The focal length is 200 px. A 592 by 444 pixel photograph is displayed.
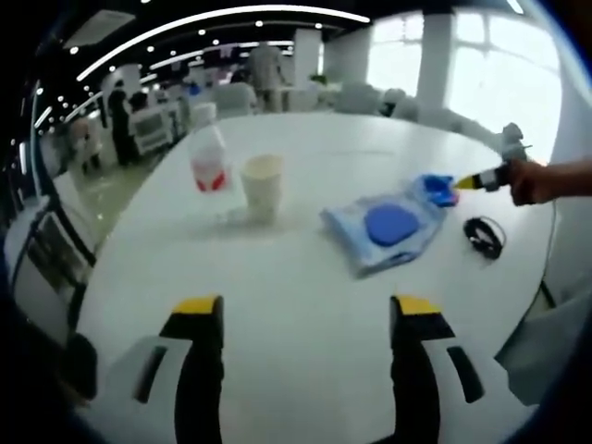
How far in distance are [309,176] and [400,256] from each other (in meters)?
0.25

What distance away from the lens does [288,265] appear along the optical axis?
9.29 inches

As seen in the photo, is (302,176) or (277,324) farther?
(302,176)

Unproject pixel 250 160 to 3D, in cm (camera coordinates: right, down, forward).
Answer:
(-7.9, -8.4, 27.5)

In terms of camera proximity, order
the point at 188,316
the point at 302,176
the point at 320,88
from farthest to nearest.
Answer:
1. the point at 320,88
2. the point at 302,176
3. the point at 188,316

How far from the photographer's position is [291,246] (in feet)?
0.86

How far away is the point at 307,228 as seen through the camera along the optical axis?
0.948 ft

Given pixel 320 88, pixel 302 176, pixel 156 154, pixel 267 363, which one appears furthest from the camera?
pixel 320 88

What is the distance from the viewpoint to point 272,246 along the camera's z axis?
25.9 cm

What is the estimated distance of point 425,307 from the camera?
0.08 m

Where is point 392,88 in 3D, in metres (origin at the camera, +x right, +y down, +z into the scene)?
(1.328, -1.923, 2.248)

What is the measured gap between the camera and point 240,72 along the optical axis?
1898mm

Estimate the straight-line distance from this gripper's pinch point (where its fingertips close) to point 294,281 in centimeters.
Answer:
9.8

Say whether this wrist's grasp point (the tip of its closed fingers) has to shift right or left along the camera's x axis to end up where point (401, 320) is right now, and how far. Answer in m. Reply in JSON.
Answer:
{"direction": "right", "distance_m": 0.052}

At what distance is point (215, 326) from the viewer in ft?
0.26

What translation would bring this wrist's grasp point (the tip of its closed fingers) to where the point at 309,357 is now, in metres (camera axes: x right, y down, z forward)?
(0.008, 0.082, 0.028)

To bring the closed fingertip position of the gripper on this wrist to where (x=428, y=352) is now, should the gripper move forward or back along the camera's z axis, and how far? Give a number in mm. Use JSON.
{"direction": "back", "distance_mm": 72}

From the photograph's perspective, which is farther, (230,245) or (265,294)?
(230,245)

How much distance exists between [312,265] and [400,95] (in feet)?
9.52

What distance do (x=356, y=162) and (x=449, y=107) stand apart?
8.584 feet

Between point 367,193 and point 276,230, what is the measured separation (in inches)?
7.70

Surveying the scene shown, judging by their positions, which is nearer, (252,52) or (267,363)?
(267,363)

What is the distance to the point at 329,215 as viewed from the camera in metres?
0.29

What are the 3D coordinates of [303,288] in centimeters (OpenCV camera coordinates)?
(0.0, 8.0, 21.3)

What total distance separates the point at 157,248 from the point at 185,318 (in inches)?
9.17

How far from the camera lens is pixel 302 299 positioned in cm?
20.2

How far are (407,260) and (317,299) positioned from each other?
0.14 m
